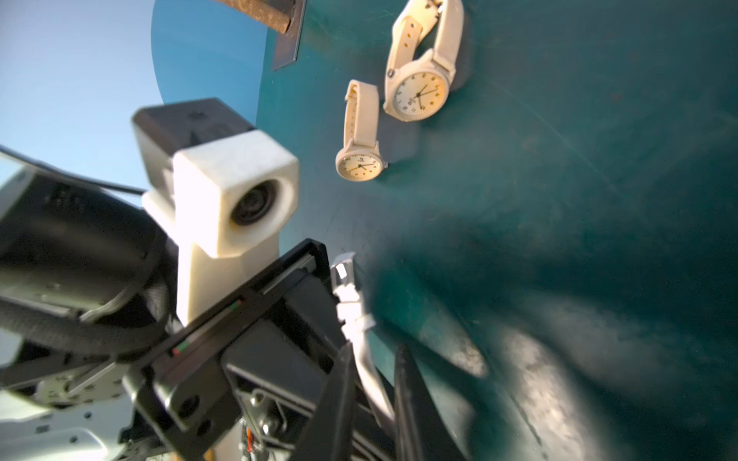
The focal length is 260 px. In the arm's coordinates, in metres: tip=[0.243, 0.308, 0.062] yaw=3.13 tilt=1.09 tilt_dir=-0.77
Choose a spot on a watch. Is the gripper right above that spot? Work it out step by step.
Watch: pixel (419, 80)
Where the gripper would land: (461, 342)
Gap right in the picture ≈ -0.002 m
Gap up in the picture ≈ 0.126 m
Picture right, in the arm's axes = (cos(yaw), sin(yaw)) = (cos(3.13), sin(3.13)) = (-1.000, 0.012)
Picture up, in the arm's axes = (-sin(yaw), cos(yaw)) = (-0.012, -1.000)
Move = gap right × picture right + gap up × picture up = -0.002 × (-1.000, 0.012) + 0.126 × (-0.012, -1.000) = (0.000, -0.126) m
Goal = tip + move = (0.243, 0.308) + (0.000, -0.126) = (0.243, 0.182) m
Length of the move = √(0.000² + (-0.126)²) = 0.126 m
Lined up (within 0.02 m)? 0.126 ≥ 0.02, so no
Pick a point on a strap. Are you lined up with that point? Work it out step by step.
Strap: pixel (362, 95)
Where the gripper would land: (461, 342)
Gap right in the picture ≈ -0.038 m
Gap up in the picture ≈ 0.133 m
Picture right, in the arm's axes = (cos(yaw), sin(yaw)) = (cos(3.13), sin(3.13)) = (-1.000, 0.012)
Picture up, in the arm's axes = (-sin(yaw), cos(yaw)) = (-0.012, -1.000)
Move = gap right × picture right + gap up × picture up = -0.038 × (-1.000, 0.012) + 0.133 × (-0.012, -1.000) = (0.036, -0.133) m
Goal = tip + move = (0.243, 0.308) + (0.036, -0.133) = (0.279, 0.175) m
Length of the move = √(0.036² + (-0.133)²) = 0.138 m
Lined up (within 0.02 m)? 0.138 ≥ 0.02, so no
